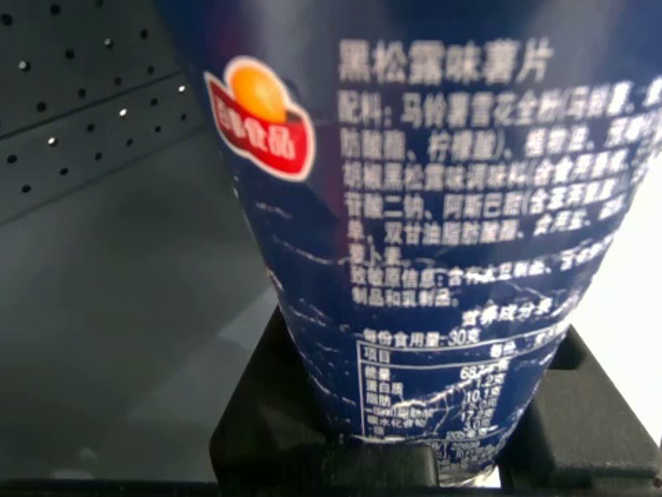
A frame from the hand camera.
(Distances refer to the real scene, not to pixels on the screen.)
the spot at column 3, row 180–the spot at column 126, row 93 distance: 9.1 cm
the spot at column 37, row 374-the spot at column 3, row 180 closer to camera: The spot at column 37, row 374
the spot at column 233, row 366-the spot at column 206, row 267 closer to camera: The spot at column 233, row 366
the spot at column 195, row 401 distance from the spot at column 233, row 366: 2.8 cm
the spot at column 195, row 401 depth (from camera): 24.4 cm
the spot at column 126, row 93 range from camera: 31.4 cm
